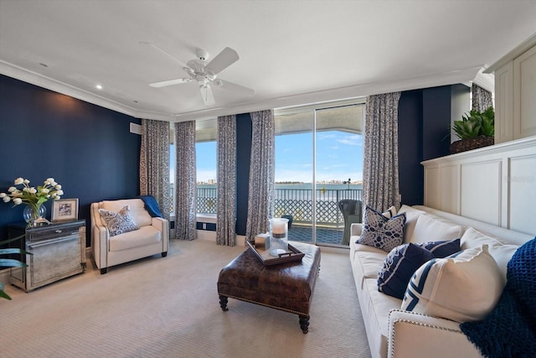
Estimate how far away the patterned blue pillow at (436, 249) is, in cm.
139.4
